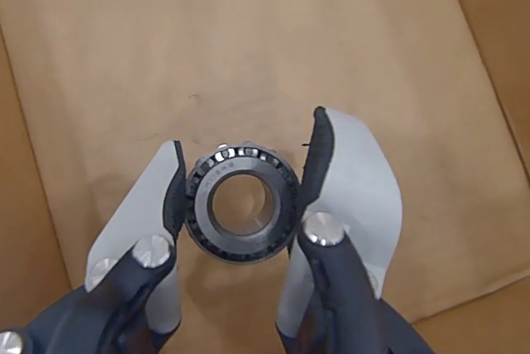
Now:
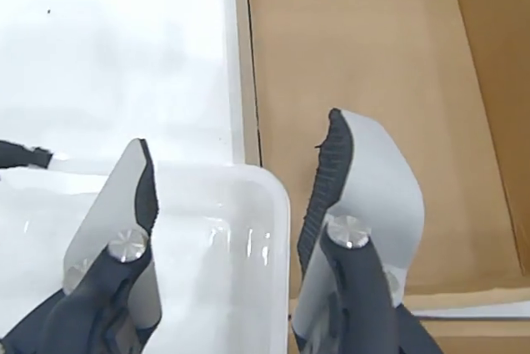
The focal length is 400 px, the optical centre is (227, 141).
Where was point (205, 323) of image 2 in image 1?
out of view
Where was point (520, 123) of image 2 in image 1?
out of view
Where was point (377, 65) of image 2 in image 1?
out of view
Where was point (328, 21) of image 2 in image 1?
out of view
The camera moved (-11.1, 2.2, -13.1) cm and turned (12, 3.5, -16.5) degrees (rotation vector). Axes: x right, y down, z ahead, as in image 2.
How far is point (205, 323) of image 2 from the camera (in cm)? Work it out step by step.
Match in image 1: out of view, so can't triangulate
Depth by eye ≈ 25.9 cm
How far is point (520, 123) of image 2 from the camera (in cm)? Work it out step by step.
Match in image 1: out of view, so can't triangulate
Depth by eye ≈ 28.8 cm
